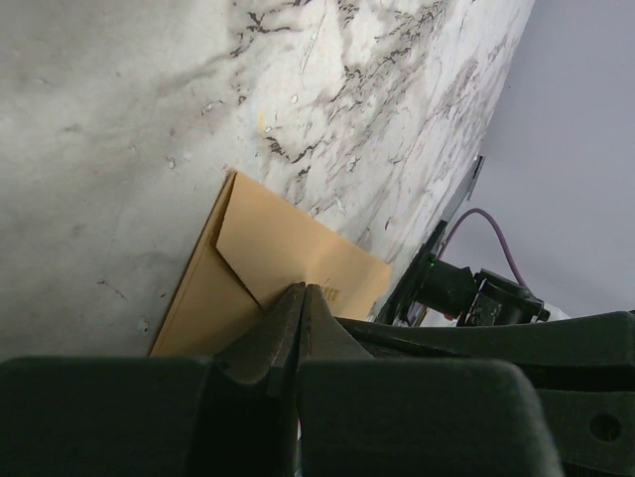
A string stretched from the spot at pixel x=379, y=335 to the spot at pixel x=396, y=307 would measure 27.5 cm.
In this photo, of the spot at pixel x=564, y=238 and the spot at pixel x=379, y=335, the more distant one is the spot at pixel x=564, y=238.
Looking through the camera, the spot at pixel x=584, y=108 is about 57.0 cm away.
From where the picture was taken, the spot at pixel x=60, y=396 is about 3.1 cm away.
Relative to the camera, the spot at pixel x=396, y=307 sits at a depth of 43.1 cm.
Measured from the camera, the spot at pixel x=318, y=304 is 11.9 cm away.
